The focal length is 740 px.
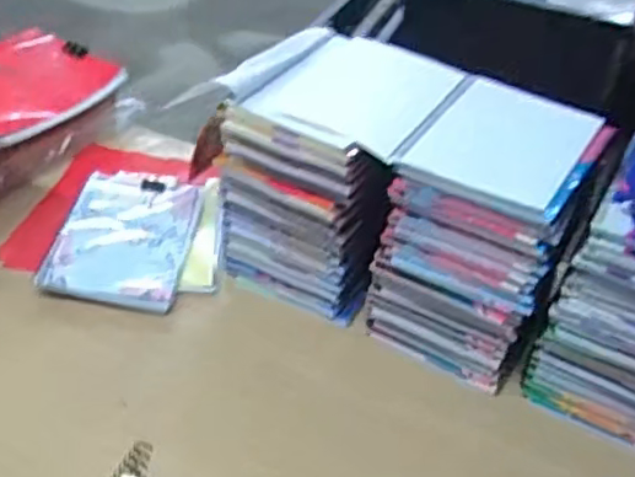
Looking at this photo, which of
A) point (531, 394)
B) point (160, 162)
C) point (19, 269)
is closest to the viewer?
point (531, 394)

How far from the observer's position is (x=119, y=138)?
3.864 feet

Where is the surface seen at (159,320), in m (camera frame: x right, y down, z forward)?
(-0.185, 0.095, 0.850)

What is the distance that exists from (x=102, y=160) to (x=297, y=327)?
41.6 cm

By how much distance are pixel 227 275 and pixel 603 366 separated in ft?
1.448

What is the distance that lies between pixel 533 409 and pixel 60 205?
658mm

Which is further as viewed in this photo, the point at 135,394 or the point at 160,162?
the point at 160,162

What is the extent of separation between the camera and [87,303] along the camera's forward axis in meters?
0.858

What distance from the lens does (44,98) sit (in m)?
1.126

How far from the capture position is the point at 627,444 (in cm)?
78.0

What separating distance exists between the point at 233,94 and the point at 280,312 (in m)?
0.272

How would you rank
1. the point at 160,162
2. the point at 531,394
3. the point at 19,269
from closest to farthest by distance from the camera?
the point at 531,394 < the point at 19,269 < the point at 160,162

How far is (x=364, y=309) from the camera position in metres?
0.875

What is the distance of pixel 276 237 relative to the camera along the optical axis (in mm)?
868

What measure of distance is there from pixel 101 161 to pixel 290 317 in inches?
15.65

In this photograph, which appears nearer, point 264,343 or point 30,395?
point 30,395

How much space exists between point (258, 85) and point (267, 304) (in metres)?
0.267

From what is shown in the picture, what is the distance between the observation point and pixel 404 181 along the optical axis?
2.427ft

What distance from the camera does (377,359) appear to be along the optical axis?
0.855 meters

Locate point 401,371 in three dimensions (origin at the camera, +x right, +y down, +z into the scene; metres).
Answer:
(0.094, 0.151, 0.838)

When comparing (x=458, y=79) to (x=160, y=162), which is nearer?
(x=458, y=79)

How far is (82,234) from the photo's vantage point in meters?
0.925

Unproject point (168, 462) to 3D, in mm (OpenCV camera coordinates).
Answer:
(-148, 223, 717)
